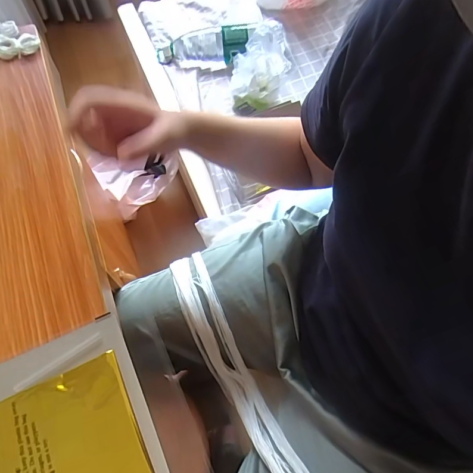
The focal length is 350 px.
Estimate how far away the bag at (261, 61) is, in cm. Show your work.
Edge pixels: (275, 21), (235, 113)
True span ≈ 24.1 cm
Span in the image = √((275 − 235)² + (113 − 21)²) = 100 px
Depth = focal length × true span ÷ span in the image = 350 × 24.1 ÷ 100 = 84.3 cm
